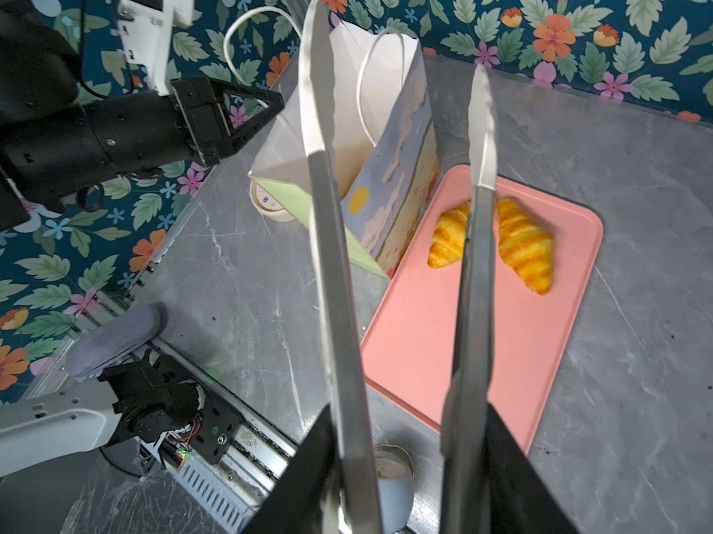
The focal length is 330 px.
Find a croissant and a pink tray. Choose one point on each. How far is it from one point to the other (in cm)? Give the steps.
Croissant: pixel (526, 242), depth ~ 48.2 cm
Pink tray: pixel (408, 337), depth ~ 51.2 cm
Gap in the image plane ~ 22.0 cm
Depth gap = 51.2 - 48.2 = 3.0 cm
Total distance = sqrt(gap in the image plane**2 + depth gap**2) = sqrt(22.0**2 + 3.0**2) = 22.2 cm
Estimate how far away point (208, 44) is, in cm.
67.6
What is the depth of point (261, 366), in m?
0.543
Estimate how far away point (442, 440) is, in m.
0.078
